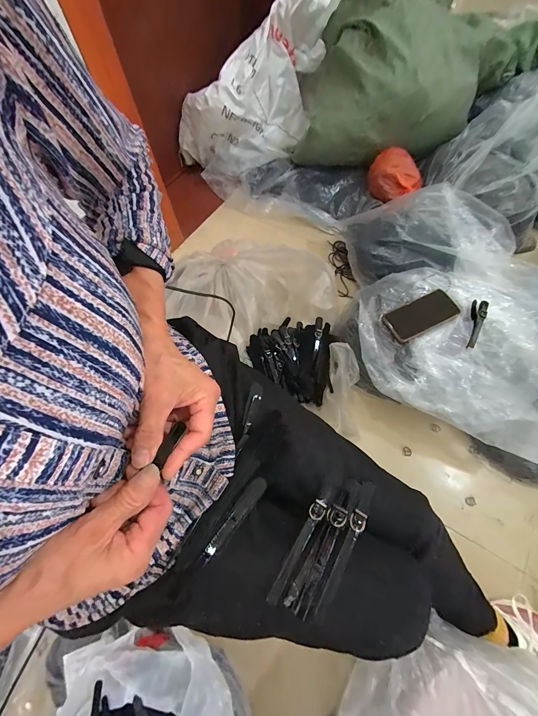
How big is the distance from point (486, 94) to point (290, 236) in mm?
881

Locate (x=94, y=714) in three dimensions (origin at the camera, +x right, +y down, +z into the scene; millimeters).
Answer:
(-268, 547, 455)

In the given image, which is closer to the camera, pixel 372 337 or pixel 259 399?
pixel 259 399

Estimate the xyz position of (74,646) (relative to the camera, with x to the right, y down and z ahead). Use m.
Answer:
(-0.355, 0.528, 0.542)

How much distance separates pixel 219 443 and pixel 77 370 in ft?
0.68

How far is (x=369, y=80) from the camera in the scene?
1.08 m

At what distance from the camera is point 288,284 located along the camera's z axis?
0.84 meters

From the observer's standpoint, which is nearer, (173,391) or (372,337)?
(173,391)

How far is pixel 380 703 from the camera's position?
1.310 feet

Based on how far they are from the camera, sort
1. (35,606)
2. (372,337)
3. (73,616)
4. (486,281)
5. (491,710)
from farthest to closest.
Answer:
(486,281) > (372,337) > (491,710) > (73,616) > (35,606)

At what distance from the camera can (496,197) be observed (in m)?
0.89

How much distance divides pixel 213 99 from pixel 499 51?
0.95 meters

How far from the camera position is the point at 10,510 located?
14.1cm

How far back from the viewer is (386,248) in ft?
2.66

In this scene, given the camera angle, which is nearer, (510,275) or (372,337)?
(372,337)

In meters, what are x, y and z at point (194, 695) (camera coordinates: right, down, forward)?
(-0.105, 0.479, 0.420)

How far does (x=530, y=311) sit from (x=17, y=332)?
35.83 inches

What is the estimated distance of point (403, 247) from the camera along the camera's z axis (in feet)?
2.61

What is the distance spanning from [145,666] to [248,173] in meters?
1.36

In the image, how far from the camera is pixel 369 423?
75.0cm

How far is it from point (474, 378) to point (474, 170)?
81.7 centimetres

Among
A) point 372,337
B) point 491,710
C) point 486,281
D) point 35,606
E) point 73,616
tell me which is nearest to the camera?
point 35,606

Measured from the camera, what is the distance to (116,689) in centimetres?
47.2
